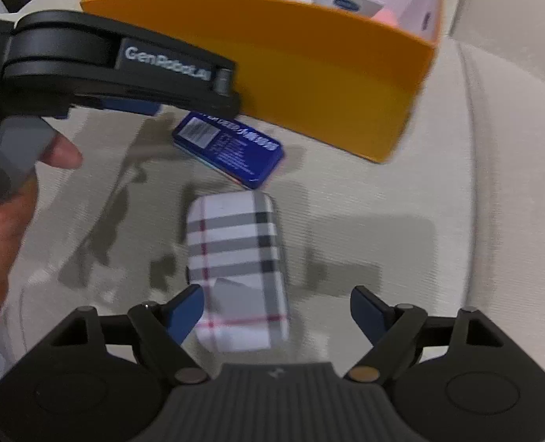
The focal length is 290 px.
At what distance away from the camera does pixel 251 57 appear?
0.18 metres

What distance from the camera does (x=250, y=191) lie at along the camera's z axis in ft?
0.66

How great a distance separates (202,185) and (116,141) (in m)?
0.11

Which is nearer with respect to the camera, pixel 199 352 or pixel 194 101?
pixel 194 101

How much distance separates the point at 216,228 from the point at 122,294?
0.10 meters

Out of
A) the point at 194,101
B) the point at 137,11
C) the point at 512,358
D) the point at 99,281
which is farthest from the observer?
the point at 99,281

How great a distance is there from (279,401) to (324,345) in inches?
5.82

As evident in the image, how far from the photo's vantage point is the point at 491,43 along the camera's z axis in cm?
29.9

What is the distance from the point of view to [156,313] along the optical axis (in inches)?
3.58

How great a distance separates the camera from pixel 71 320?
0.07 m

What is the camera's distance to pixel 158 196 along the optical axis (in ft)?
0.74

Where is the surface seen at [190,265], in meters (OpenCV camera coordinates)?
(-0.054, 0.029, 0.187)

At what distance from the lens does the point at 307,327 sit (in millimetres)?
188

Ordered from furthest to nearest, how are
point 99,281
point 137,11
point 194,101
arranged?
point 99,281 → point 137,11 → point 194,101

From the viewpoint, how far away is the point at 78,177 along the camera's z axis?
24.4 cm

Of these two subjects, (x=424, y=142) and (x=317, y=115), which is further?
(x=424, y=142)

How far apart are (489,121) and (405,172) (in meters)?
0.14

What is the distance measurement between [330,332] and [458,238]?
0.407 feet

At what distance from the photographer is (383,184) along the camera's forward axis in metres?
0.22

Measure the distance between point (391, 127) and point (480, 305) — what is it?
15.2 centimetres

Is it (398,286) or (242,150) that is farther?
(242,150)

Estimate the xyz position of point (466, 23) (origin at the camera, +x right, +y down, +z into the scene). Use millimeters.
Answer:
(294, -304, 299)

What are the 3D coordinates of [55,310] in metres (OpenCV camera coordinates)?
(-0.197, 0.081, 0.204)
